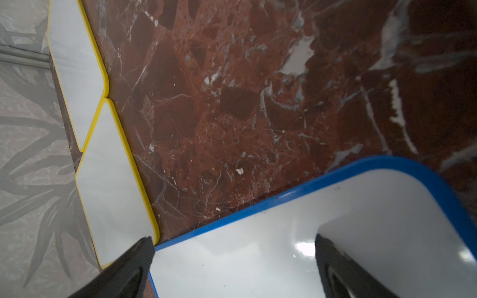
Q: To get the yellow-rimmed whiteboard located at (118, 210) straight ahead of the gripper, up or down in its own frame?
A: down
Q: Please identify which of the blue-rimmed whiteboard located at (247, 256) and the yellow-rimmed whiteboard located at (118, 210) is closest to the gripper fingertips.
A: blue-rimmed whiteboard
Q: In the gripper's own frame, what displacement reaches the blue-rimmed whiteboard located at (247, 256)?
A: 0.4 inches to the right, 1.6 inches down, 0.8 inches forward
